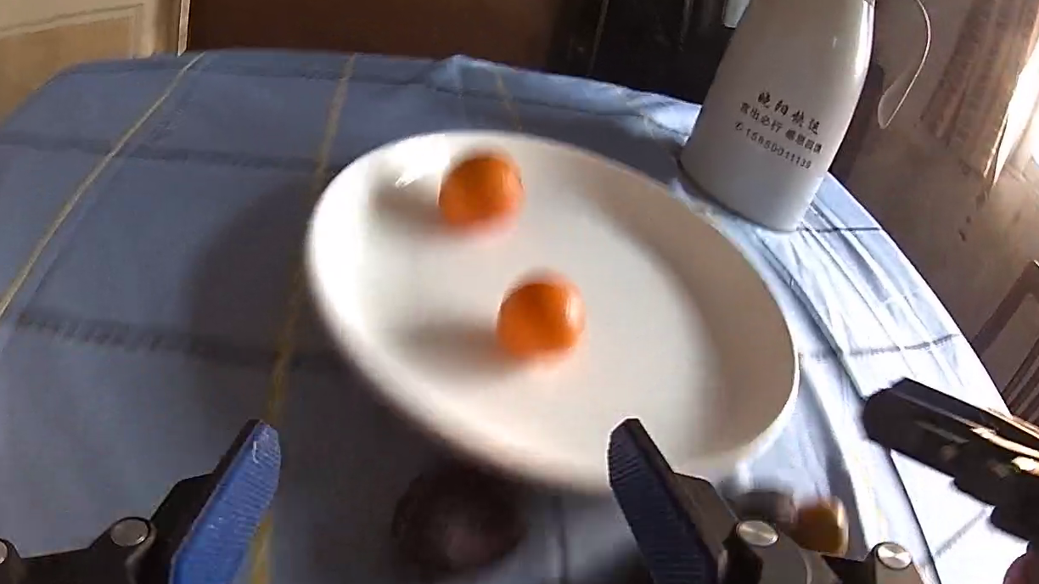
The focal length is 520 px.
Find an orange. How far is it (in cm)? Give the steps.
Position in the image: (541, 319)
Edges: (496, 326), (583, 309)
Apparent size = √((583 - 496)² + (326 - 309)²) = 89 px
True size ≈ 3.7 cm
Depth = focal length · true size / apparent size = 520 · 3.7 / 89 = 21.6 cm
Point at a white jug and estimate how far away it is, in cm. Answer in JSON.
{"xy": [787, 86], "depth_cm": 33.4}
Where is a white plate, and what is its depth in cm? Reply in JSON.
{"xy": [687, 345], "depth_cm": 25.9}
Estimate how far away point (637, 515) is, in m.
0.091
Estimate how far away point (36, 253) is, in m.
0.225
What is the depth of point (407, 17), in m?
0.980
